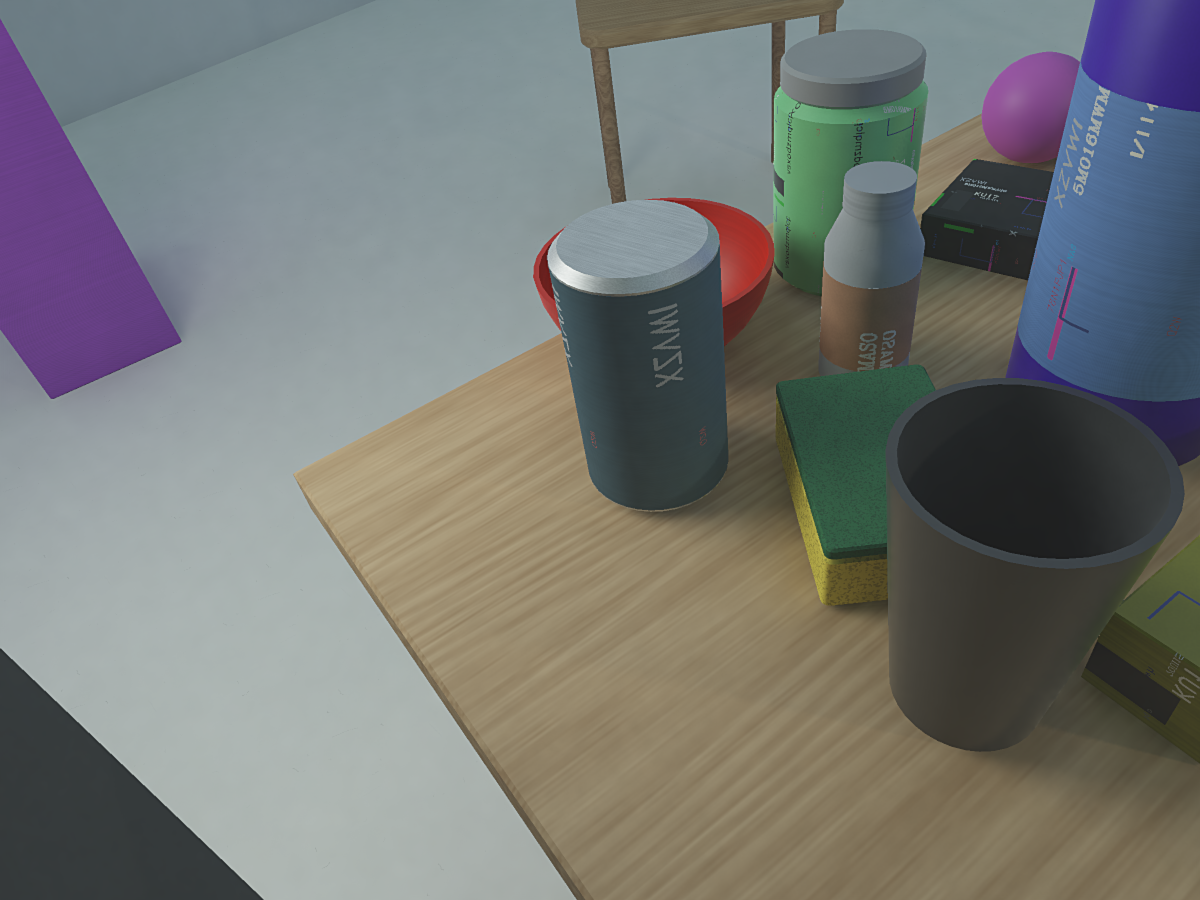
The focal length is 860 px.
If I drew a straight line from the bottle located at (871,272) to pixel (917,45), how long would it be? Approximately 0.135 m
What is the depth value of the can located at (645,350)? Approximately 0.323 m
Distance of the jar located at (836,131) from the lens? Approximately 0.421 m
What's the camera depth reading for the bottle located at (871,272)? Approximately 0.380 m
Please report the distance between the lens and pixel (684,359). Approximately 0.330 m
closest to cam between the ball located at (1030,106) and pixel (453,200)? The ball located at (1030,106)
